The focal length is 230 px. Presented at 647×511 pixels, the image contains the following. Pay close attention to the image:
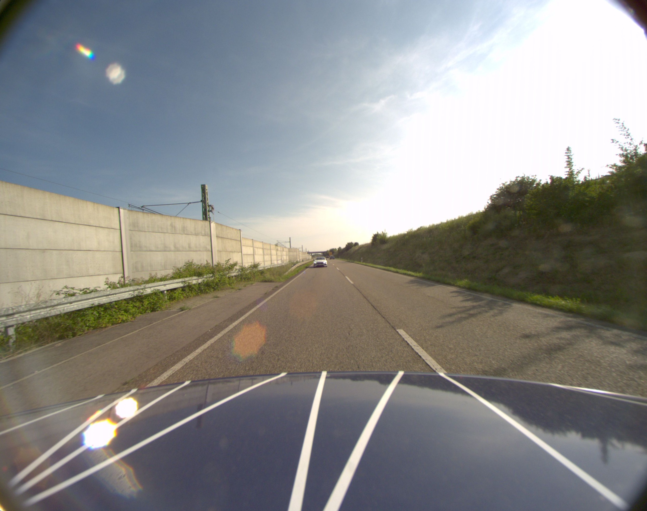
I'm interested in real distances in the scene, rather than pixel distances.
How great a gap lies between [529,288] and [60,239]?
56.8 feet

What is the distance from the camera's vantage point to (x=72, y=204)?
855 centimetres

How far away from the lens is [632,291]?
240 inches

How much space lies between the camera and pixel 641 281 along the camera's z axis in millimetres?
6175

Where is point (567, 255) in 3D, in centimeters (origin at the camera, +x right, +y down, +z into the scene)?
(945, -9, 886)

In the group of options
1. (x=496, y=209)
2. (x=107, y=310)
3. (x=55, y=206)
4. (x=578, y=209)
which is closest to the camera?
(x=107, y=310)

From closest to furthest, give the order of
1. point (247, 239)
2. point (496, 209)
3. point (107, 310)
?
point (107, 310) → point (496, 209) → point (247, 239)

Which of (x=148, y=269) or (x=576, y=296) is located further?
(x=148, y=269)

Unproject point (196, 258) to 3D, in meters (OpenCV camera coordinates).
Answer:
(-7.90, 0.01, 14.05)

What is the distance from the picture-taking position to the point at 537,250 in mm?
10453

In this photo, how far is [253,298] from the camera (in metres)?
9.15

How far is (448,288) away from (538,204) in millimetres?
8608

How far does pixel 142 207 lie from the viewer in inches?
705

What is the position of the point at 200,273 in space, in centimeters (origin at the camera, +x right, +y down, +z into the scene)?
(-572, 70, 1050)

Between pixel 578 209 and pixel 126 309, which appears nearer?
pixel 126 309

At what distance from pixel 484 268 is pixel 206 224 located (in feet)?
54.6

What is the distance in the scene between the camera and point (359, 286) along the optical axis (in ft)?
35.3

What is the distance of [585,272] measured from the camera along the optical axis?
7558mm

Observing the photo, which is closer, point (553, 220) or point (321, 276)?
point (553, 220)

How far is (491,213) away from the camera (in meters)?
16.3

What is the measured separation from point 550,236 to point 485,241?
153 inches

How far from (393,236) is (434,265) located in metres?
28.2

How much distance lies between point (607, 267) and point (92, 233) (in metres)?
18.5
